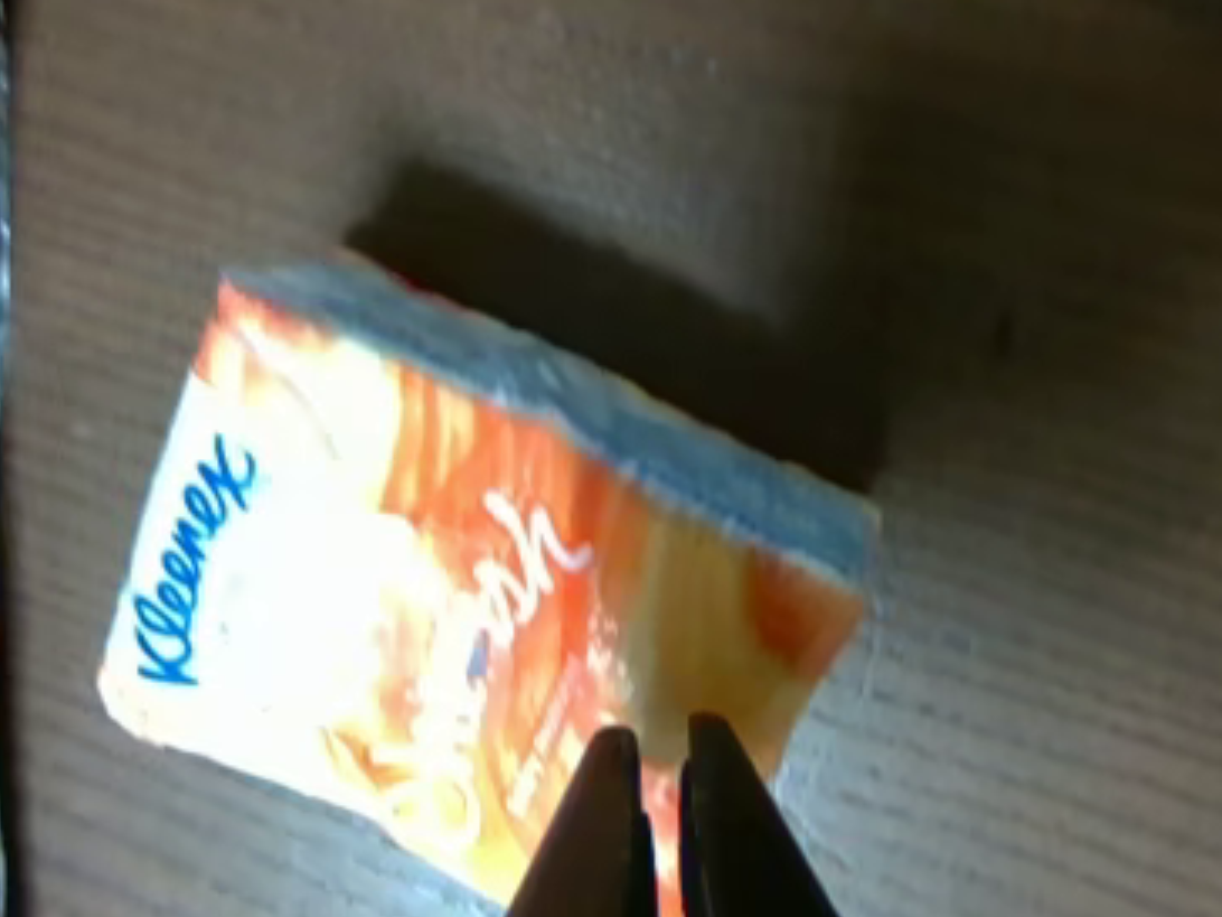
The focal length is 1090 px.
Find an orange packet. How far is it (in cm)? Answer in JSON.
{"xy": [471, 565], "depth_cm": 10.4}
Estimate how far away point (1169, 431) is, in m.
0.121
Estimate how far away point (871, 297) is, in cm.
12.3
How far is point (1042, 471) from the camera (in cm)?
12.4
